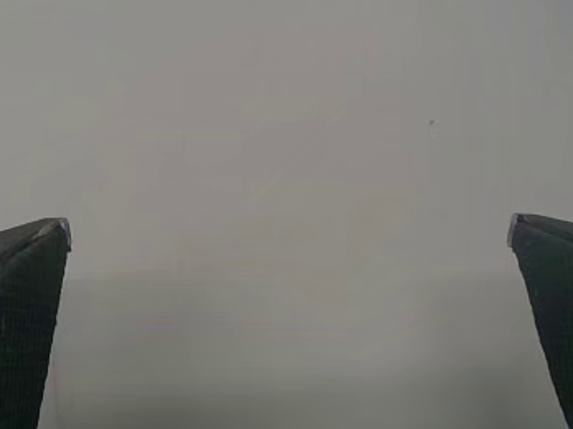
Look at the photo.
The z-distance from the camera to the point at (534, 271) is 98 millimetres.
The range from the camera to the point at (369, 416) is 115 millimetres.
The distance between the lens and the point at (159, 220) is 134 millimetres.
